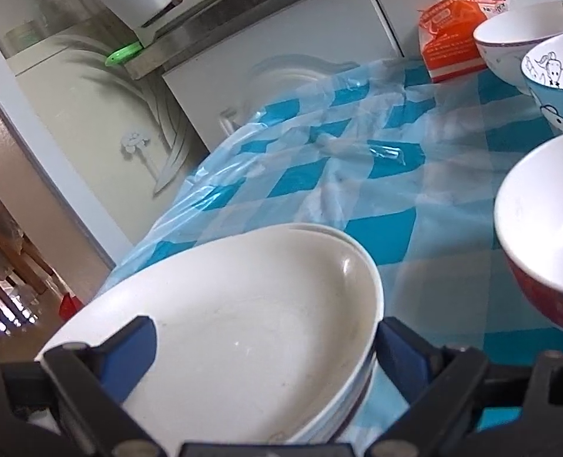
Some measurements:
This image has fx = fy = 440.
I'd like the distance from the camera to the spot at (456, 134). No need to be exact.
~0.34 m
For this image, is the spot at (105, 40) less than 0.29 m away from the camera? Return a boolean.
false
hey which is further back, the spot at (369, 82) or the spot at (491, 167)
the spot at (369, 82)
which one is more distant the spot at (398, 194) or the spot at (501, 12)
the spot at (501, 12)
